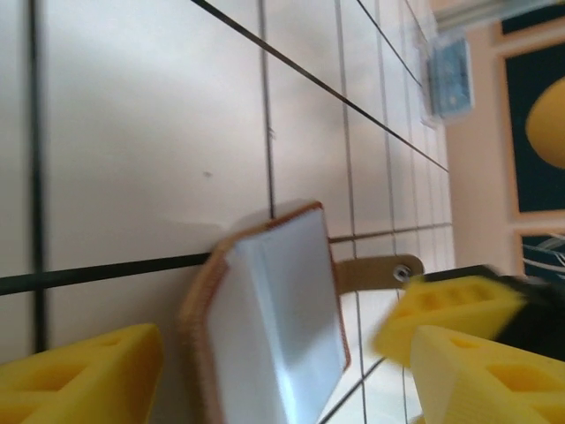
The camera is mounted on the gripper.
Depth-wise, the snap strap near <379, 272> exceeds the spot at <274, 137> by 1.4 inches.
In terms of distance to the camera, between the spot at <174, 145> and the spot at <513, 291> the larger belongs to the spot at <513, 291>.
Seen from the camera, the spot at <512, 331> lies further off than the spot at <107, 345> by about 2.7 inches.
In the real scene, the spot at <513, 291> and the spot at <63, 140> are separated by 6.8 inches, point to point.
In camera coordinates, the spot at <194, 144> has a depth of 5.0 inches.
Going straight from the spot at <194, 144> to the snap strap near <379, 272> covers 5.3 inches.
